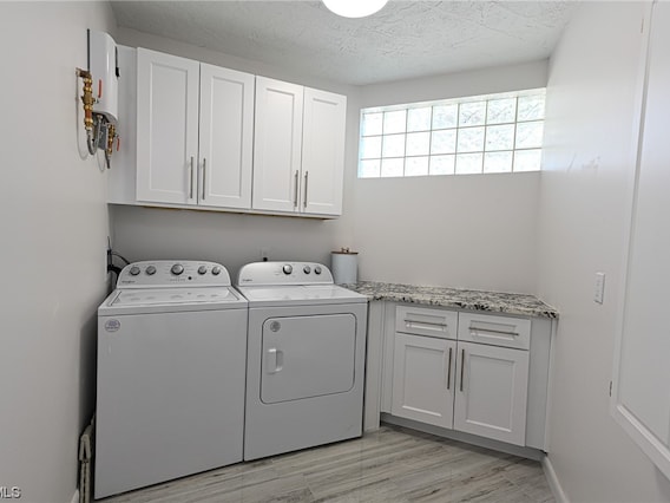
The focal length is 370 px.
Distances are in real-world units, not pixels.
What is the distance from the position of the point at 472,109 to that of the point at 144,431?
10.2 feet

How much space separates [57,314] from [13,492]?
55 cm

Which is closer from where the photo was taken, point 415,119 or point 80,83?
point 80,83

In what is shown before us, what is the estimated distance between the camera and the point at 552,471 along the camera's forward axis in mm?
1991

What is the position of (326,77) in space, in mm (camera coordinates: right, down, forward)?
(-78, -1438, 3019)

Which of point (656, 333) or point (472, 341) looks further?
point (472, 341)

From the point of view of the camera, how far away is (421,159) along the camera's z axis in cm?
311

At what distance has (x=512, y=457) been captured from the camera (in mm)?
2282

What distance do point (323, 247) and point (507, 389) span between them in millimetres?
1695

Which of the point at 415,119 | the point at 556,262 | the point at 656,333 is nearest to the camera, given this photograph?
the point at 656,333

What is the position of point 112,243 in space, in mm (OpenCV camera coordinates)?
(-1491, -51, 2383)

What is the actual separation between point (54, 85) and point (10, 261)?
2.18 feet

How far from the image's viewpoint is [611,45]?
1504mm

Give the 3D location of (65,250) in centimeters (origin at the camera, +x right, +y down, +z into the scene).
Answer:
(-102, 0, 133)

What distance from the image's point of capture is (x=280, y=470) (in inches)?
79.4

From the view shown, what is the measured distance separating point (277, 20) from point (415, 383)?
8.07 ft

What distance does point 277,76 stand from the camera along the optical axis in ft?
9.53

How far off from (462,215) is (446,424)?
1.51 m

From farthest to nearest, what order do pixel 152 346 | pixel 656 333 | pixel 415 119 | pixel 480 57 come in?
pixel 415 119, pixel 480 57, pixel 152 346, pixel 656 333

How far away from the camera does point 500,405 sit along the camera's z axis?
88.3 inches

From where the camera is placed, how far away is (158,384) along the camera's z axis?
1792 millimetres

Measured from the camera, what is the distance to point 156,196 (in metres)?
2.18
